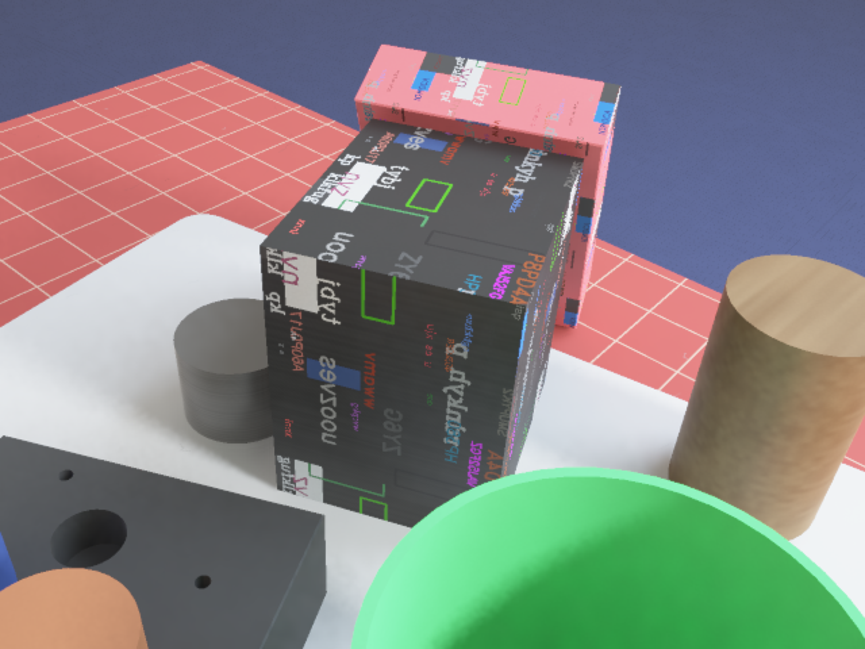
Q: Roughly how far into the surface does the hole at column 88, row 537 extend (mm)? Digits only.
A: 14
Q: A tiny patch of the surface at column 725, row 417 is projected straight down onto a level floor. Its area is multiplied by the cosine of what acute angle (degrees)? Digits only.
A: 90
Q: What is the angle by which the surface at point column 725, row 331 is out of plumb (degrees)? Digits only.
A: 0
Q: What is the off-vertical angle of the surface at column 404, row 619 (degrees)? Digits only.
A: 1
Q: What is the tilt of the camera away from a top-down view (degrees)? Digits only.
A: 52
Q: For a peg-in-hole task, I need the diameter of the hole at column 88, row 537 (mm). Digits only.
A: 19
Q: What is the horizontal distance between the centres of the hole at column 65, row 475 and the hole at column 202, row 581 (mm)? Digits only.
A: 55
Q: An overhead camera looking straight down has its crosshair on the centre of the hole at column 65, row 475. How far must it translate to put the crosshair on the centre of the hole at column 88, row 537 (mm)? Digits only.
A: 24
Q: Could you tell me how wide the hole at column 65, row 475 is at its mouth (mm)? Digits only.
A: 4
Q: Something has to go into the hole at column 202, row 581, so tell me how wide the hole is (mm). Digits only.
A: 4
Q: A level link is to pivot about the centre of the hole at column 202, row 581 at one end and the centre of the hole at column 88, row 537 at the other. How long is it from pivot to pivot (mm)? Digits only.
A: 34
